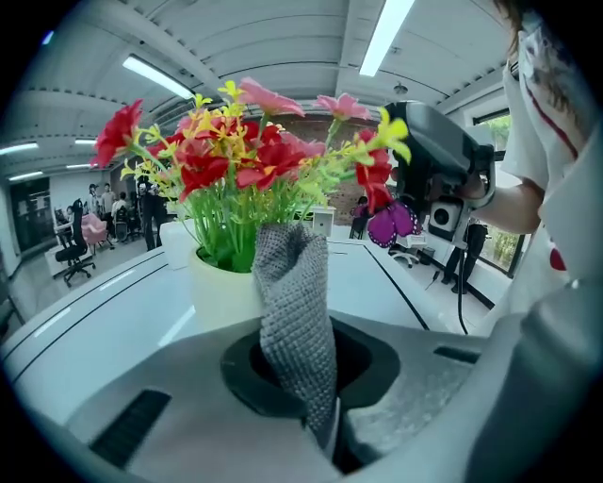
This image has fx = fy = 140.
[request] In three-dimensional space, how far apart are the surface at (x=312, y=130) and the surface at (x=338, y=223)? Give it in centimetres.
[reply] Looks like 194.6 cm.
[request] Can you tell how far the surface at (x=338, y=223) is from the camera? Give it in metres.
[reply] 2.907 m.
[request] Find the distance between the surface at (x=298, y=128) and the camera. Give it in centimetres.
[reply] It's about 240.1 cm away.
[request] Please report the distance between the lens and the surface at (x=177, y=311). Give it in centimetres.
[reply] Roughly 13.2 cm.
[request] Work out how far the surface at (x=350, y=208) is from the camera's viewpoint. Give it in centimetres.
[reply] The camera is 280.2 cm from the surface at (x=350, y=208).
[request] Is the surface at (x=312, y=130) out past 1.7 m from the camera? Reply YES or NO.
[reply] YES
